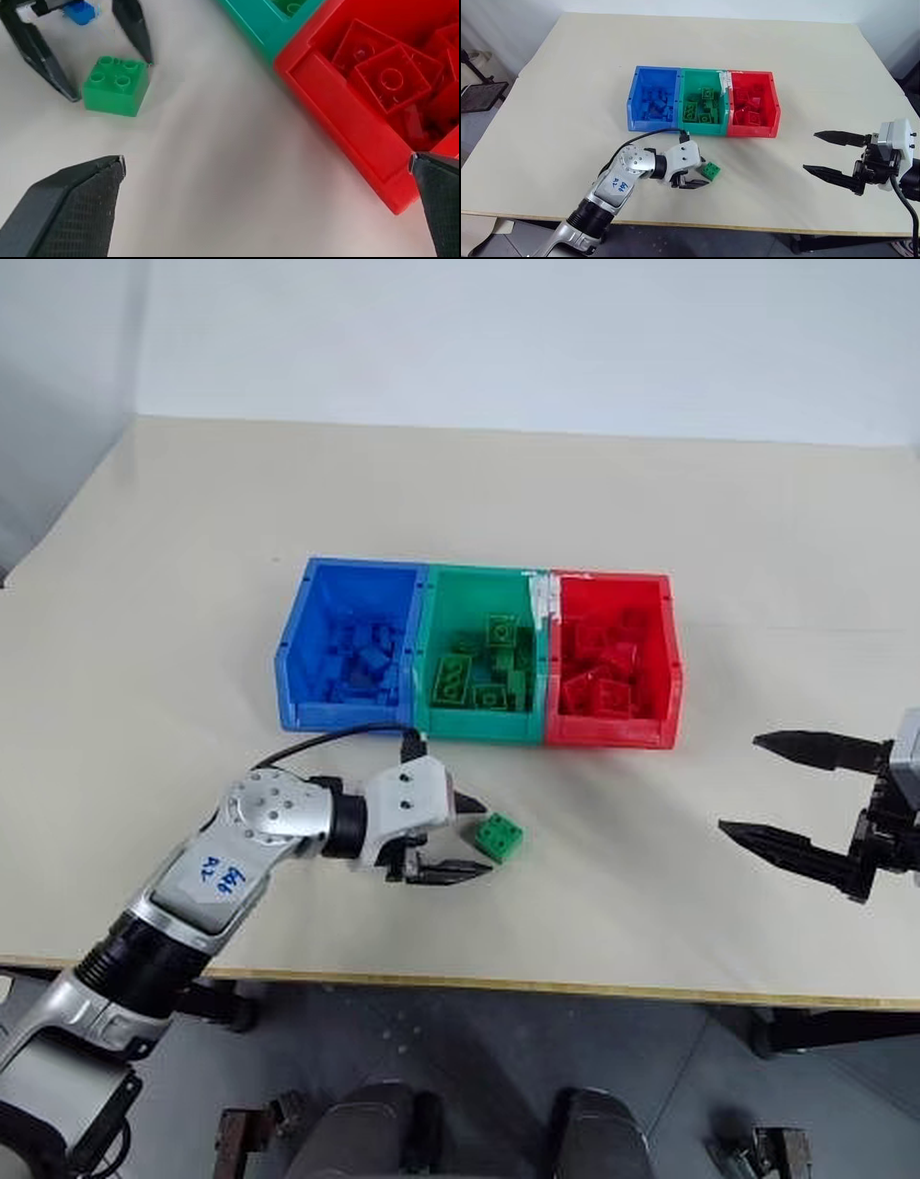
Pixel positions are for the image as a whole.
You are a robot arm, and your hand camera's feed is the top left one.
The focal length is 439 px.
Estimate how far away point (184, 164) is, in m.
0.250
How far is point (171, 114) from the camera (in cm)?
27.3
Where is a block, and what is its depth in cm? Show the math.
Location: (117, 83)
Edge pixels: (86, 80), (146, 90)
Apparent span = √((146 − 86)² + (90 − 80)²) = 61 px
Actual span ≈ 3.6 cm
Distance = focal length × actual span / apparent span = 439 × 3.6 / 61 = 25.9 cm
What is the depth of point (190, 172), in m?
0.247
